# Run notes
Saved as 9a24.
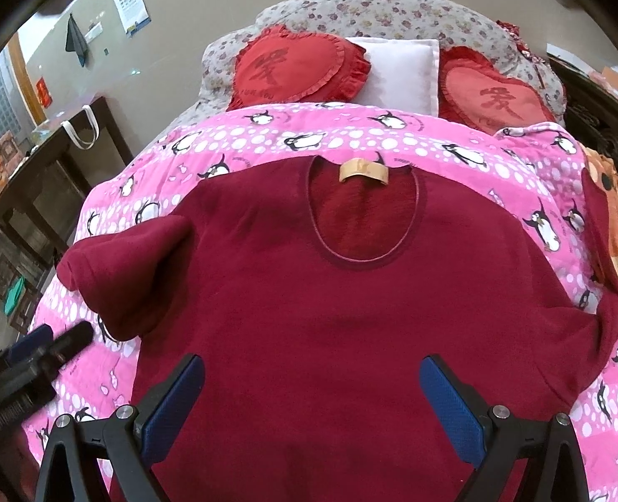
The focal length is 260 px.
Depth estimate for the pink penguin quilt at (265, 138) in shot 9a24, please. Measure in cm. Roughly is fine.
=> 31 centimeters
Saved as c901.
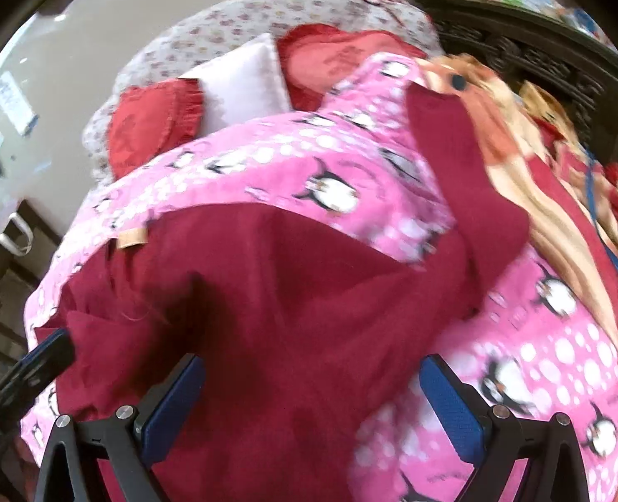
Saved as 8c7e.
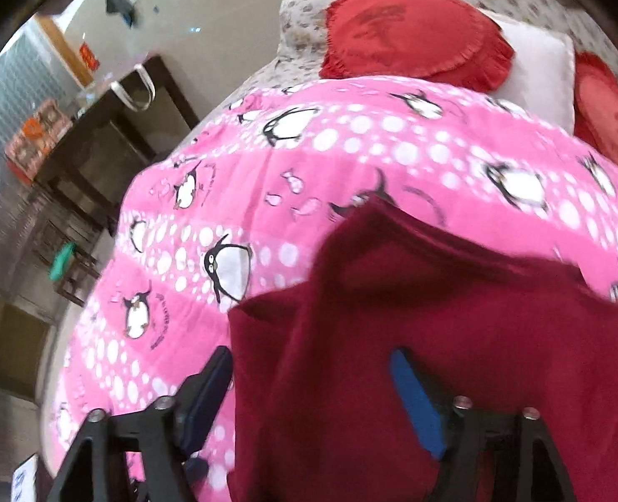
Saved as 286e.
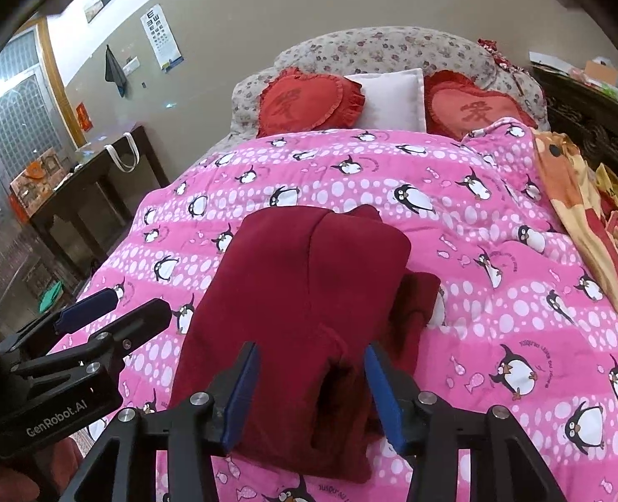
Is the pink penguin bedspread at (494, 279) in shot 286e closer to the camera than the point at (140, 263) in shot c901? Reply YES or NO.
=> NO
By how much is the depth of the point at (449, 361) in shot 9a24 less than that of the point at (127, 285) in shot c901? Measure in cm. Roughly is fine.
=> 6 centimeters
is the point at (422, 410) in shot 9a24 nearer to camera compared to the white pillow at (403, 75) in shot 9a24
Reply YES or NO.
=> YES
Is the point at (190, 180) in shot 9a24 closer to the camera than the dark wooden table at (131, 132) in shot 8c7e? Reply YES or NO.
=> YES
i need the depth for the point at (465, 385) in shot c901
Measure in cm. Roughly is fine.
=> 7 centimeters
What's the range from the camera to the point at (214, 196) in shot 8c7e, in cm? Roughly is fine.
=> 21 centimeters
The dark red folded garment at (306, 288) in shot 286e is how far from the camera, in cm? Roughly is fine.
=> 20 centimeters
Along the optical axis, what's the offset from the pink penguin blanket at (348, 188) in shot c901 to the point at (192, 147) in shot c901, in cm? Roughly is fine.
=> 12 centimeters
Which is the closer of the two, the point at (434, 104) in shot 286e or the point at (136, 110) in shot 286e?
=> The point at (434, 104) in shot 286e
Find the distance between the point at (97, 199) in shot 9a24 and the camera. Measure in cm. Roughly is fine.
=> 35 centimeters
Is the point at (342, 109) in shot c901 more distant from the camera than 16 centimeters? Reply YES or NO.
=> YES
